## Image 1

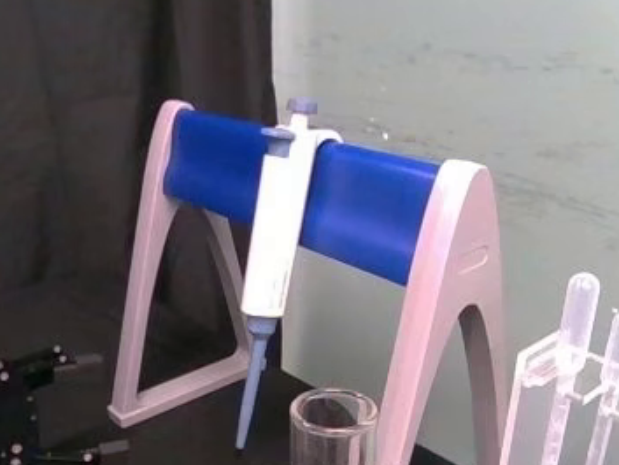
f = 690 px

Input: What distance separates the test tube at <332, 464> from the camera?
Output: Approx. 0.136 m
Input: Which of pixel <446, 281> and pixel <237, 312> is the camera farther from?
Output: Pixel <237, 312>
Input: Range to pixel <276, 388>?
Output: Approx. 0.660 m
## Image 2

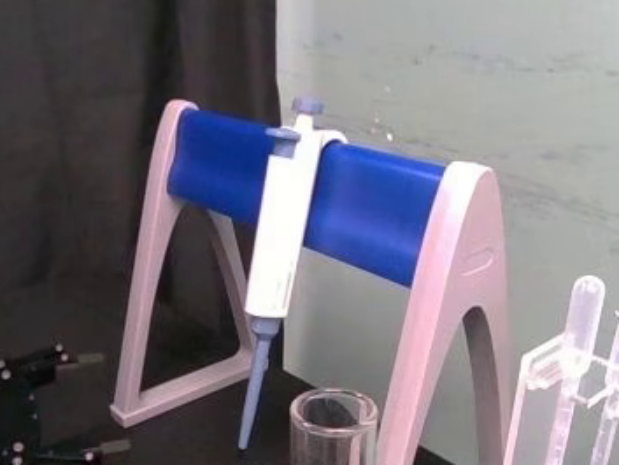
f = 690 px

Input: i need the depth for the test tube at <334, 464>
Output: Approx. 0.136 m
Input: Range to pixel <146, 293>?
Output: Approx. 0.573 m
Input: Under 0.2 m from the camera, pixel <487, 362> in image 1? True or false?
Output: False
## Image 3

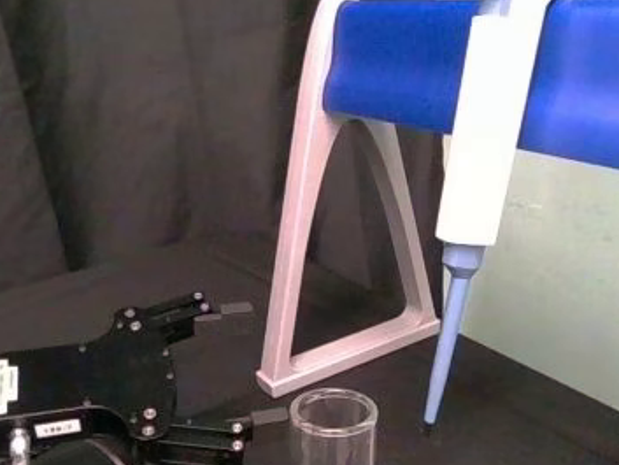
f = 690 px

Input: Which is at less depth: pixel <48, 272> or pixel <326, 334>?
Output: Pixel <326, 334>
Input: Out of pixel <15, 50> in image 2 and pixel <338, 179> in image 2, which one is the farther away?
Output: Pixel <15, 50> in image 2
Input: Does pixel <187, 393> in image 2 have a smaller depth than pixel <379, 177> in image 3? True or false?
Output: False
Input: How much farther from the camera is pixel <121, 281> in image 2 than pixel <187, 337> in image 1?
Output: 0.140 m
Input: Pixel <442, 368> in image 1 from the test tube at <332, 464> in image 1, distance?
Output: Approx. 0.822 m
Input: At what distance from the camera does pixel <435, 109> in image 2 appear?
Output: Approx. 0.840 m
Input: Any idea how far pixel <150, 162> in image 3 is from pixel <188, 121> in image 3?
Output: Approx. 0.063 m
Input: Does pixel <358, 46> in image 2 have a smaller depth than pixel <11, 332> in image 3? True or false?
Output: False
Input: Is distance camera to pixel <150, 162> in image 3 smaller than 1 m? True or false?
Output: True
